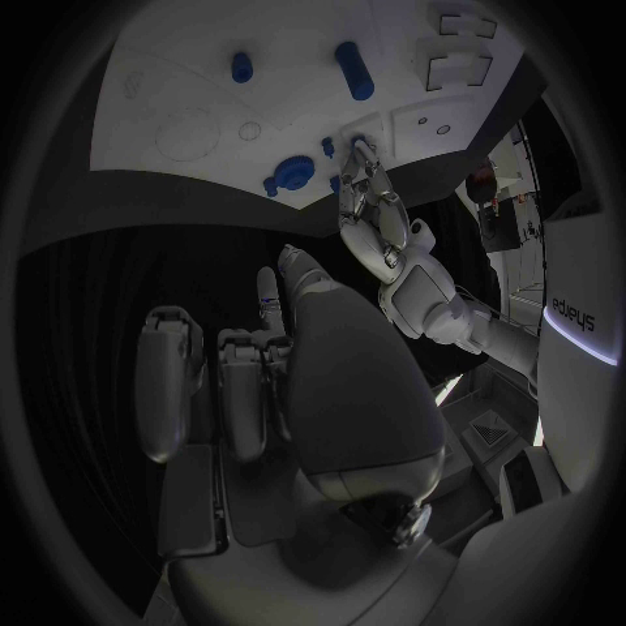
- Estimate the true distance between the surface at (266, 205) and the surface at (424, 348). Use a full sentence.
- A string stretched from the surface at (266, 205) to the surface at (424, 348) would measure 48.9 inches.
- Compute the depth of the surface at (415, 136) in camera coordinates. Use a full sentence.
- The camera sees the surface at (415, 136) at a depth of 7.0 inches.
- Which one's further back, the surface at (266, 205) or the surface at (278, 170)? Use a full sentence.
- As for the surface at (266, 205) and the surface at (278, 170), the farther away is the surface at (266, 205).
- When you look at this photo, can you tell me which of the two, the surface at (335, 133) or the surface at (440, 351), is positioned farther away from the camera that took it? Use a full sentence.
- Out of the surface at (335, 133) and the surface at (440, 351), the one further from the camera is the surface at (440, 351).
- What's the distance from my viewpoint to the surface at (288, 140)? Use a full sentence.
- The surface at (288, 140) sits 6.8 inches from the camera.
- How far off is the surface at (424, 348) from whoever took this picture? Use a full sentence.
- From the look of it, the surface at (424, 348) is 42.5 inches from the camera.
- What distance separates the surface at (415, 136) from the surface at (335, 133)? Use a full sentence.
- In the real scene, the surface at (415, 136) and the surface at (335, 133) are separated by 4.9 inches, point to point.
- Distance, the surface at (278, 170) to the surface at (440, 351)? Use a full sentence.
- From the surface at (278, 170) to the surface at (440, 351) it is 54.6 inches.
